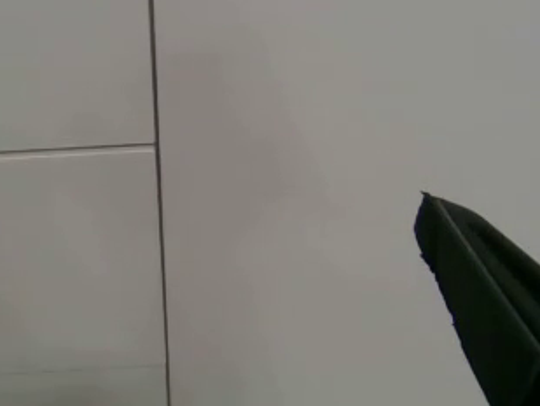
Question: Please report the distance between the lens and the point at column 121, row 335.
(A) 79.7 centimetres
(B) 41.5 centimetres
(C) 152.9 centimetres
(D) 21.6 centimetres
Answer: B

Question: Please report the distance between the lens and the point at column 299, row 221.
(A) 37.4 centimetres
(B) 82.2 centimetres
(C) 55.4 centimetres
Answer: A

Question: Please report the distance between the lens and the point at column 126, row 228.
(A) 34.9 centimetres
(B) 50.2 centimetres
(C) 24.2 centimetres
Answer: A

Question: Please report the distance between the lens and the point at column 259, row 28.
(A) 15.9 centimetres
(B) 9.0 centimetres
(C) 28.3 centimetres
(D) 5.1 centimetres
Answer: C

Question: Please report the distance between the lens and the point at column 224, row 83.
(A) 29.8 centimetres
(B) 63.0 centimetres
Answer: A

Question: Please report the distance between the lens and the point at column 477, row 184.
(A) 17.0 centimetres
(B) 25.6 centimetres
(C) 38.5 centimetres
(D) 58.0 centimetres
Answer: C

